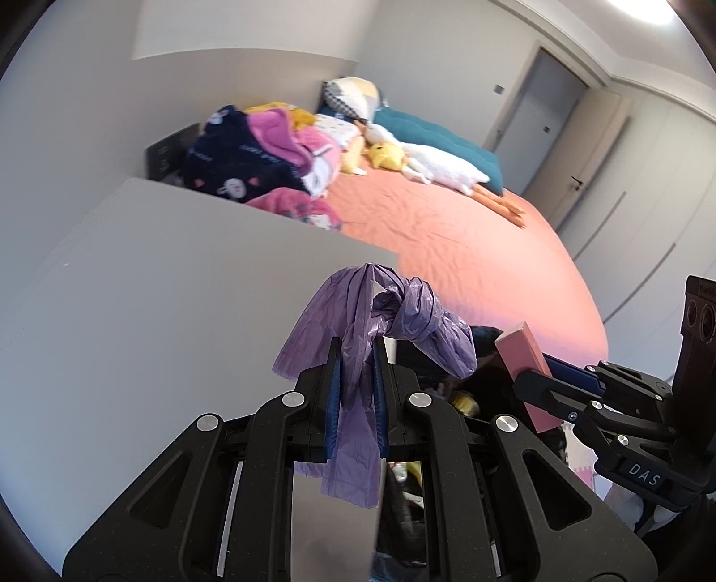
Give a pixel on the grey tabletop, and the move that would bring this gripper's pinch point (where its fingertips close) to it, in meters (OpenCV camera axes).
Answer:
(156, 291), offset (-0.218, -0.029, 0.107)

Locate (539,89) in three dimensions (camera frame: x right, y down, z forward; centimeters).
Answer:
(260.1, -284.5, 257.1)

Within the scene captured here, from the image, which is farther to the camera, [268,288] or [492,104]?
[492,104]

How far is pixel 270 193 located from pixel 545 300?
3.837ft

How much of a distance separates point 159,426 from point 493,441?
23.6cm

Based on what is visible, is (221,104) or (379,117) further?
(379,117)

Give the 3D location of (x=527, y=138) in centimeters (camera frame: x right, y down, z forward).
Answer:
(251.8, -221.3, 314.7)

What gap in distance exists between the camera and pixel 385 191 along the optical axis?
3.806 ft

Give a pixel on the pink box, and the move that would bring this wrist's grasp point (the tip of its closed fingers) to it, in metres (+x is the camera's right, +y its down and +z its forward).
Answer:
(523,358), offset (0.090, 0.005, -0.003)

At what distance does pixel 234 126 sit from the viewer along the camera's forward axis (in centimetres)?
43.0

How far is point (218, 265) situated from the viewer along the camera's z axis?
28.9cm

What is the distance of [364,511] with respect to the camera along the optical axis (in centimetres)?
17.0

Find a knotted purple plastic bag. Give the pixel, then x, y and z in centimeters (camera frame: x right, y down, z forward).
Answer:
(381,326), at (0.9, 1.7, 11.7)

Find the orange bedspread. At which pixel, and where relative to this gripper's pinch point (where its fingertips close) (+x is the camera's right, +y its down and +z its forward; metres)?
[470,250], offset (0.458, -0.182, 0.946)

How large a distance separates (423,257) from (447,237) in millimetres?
227

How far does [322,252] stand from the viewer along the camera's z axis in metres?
0.356

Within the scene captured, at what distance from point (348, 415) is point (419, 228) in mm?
1003

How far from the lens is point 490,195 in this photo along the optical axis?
60.59 inches

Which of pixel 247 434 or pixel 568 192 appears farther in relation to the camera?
pixel 568 192

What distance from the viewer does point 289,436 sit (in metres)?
0.066

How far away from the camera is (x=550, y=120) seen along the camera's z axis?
2849 mm
